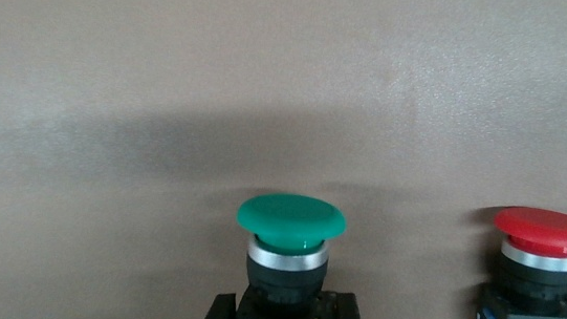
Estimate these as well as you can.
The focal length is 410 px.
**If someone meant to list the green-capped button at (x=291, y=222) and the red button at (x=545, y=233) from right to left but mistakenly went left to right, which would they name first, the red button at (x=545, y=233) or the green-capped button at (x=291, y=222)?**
The green-capped button.

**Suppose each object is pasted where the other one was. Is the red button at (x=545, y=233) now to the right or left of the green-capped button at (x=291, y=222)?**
Left.

